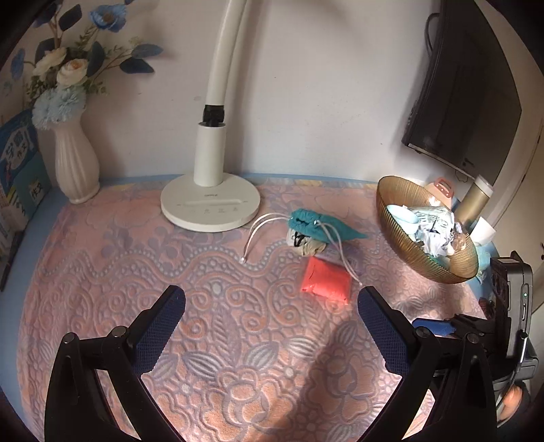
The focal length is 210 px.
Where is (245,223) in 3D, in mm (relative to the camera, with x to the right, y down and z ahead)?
(-33, -5, 295)

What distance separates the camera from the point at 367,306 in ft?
0.306

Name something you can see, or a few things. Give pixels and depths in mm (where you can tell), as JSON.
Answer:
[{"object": "gold ribbed bowl", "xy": [401, 235], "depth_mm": 255}, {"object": "teal drawstring bag", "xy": [320, 228], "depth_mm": 228}, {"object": "gold bottle", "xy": [474, 202]}, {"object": "red soft pouch", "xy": [325, 279], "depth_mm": 238}, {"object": "dark monitor", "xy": [466, 102]}]

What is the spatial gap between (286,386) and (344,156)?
46.8 cm

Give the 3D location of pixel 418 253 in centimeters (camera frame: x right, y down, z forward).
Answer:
(20.7, 3.7, 23.7)

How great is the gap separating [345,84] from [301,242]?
1.084ft

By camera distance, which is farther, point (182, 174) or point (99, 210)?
point (182, 174)

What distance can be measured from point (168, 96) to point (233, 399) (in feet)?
1.395

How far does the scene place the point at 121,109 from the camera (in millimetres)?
255

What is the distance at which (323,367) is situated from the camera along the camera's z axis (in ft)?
0.578

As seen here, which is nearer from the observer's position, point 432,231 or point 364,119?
point 432,231

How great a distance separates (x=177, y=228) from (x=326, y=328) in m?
0.228

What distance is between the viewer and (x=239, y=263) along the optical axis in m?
0.253

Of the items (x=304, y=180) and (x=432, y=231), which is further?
(x=304, y=180)

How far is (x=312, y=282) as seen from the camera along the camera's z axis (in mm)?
235

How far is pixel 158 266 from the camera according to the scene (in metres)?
0.222

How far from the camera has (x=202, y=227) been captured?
0.263m

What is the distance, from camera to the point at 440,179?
0.490m
